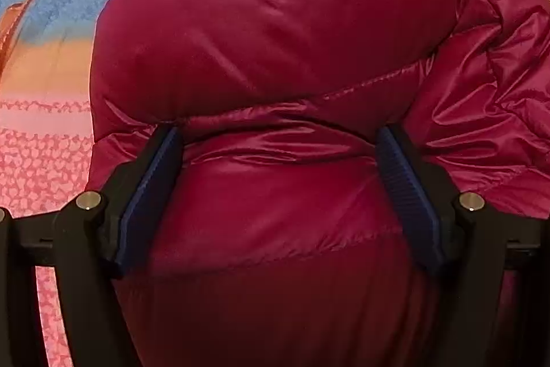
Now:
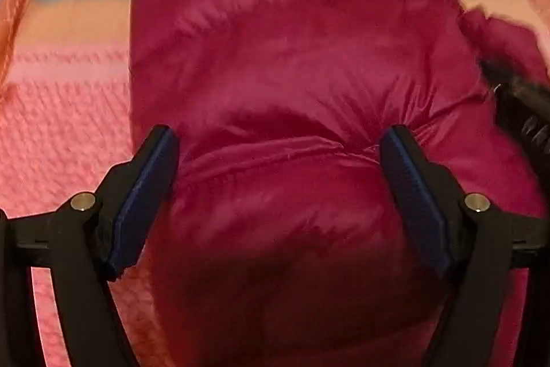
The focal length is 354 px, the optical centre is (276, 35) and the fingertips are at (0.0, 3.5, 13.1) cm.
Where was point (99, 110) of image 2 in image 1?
[77, 167]
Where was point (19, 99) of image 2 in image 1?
out of view
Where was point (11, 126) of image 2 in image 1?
out of view
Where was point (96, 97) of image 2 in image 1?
[75, 152]
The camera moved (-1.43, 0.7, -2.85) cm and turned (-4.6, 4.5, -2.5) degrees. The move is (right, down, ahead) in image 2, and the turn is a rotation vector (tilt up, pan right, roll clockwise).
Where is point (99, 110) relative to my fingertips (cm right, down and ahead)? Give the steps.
Match in image 1: (77, 167)
Lens distortion: too large to triangulate
Estimated depth ≈ 16.0 cm
Right of the camera ≈ -8.9 cm
Down from the camera ≈ 3.8 cm
Offset = (right, down, depth) − fingertips = (-8.9, 3.8, 16.0) − (0.0, 3.5, 13.1) = (-8.9, 0.3, 2.9) cm
Would closing now pinch that exact spot? no
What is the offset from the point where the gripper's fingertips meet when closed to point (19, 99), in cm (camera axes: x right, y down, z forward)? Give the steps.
Match in image 1: out of view, so can't triangulate
Estimated depth ≈ 15.4 cm
Right of the camera ≈ -14.1 cm
Down from the camera ≈ 3.5 cm
Offset = (right, down, depth) − fingertips = (-14.1, 3.5, 15.4) − (0.0, 3.5, 13.1) = (-14.1, 0.0, 2.3) cm
Would closing now pinch that exact spot? no
